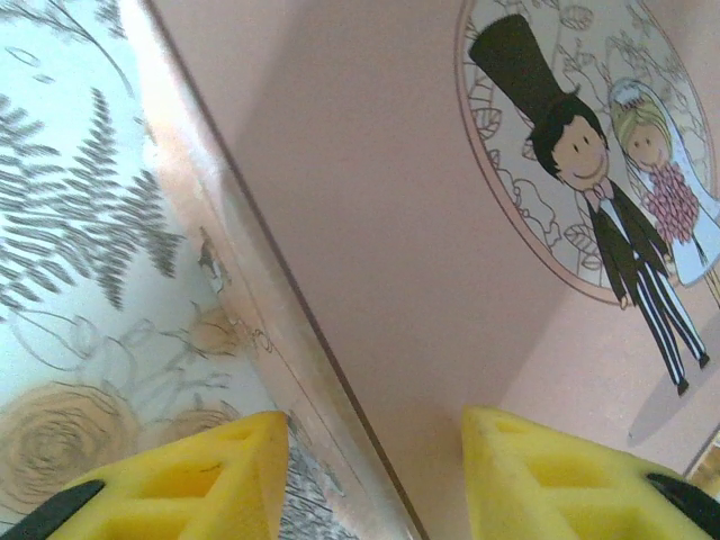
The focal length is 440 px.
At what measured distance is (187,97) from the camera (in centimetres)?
8.4

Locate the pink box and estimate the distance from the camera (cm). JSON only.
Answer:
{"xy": [394, 225], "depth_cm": 9.8}

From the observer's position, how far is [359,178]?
9.7 centimetres

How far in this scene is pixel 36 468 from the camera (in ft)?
0.42

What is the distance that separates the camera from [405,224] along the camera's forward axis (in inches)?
3.90

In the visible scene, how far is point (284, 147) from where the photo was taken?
0.299 ft

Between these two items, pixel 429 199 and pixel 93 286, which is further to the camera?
pixel 93 286

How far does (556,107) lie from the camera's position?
0.418 ft

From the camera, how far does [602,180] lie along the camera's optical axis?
0.431 feet

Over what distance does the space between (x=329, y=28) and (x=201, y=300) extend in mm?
101

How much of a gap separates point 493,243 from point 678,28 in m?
0.13

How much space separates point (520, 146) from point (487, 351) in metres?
0.06

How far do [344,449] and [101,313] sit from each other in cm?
10.2

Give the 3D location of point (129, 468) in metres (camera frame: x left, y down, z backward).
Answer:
(0.037, 0.031, -0.068)

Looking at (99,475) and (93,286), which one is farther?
(93,286)

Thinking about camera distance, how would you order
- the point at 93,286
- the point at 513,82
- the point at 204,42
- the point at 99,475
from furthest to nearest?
the point at 93,286, the point at 513,82, the point at 204,42, the point at 99,475

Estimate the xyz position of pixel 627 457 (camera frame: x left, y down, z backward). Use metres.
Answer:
(-0.041, 0.029, -0.068)

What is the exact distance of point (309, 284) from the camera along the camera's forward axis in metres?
0.09
